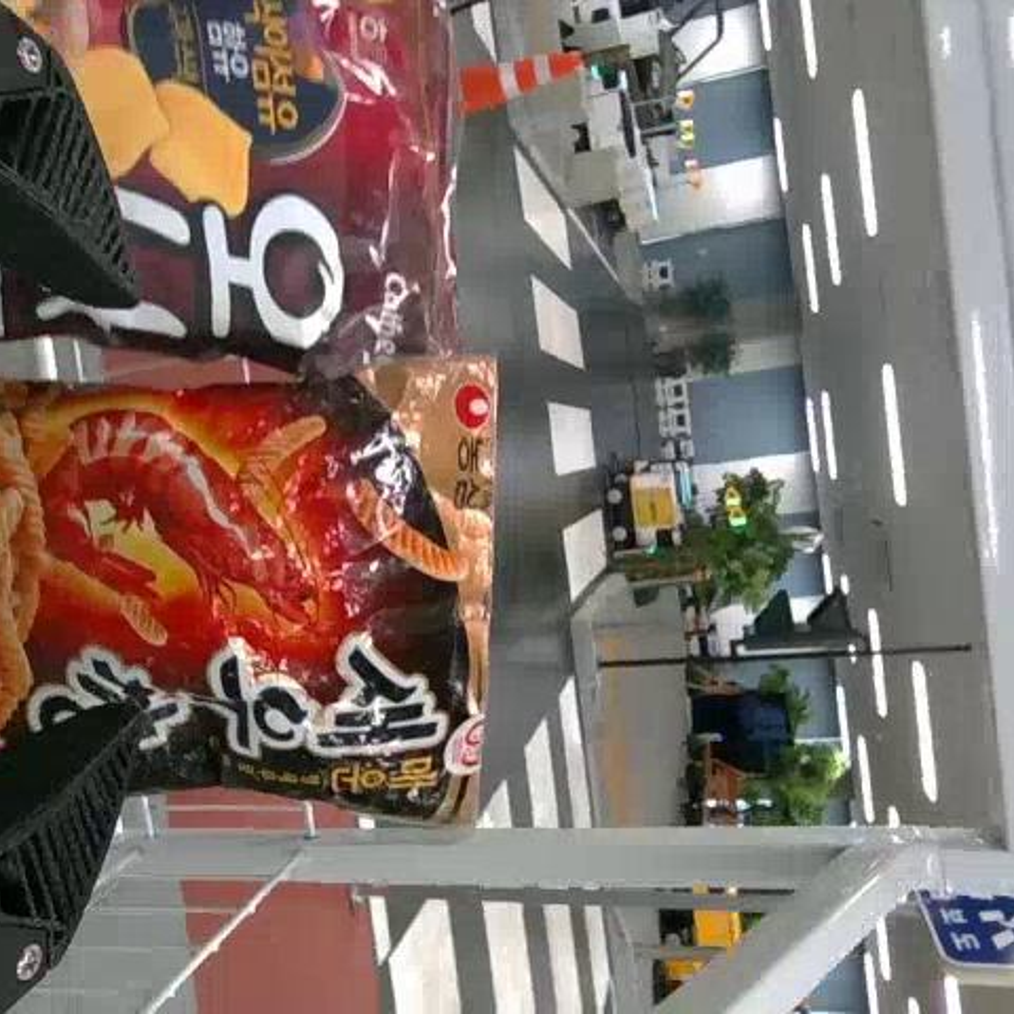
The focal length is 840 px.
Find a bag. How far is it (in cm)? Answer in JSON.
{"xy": [256, 560], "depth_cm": 25.8}
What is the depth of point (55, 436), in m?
0.260
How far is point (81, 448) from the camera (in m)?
0.260
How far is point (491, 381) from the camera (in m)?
0.282
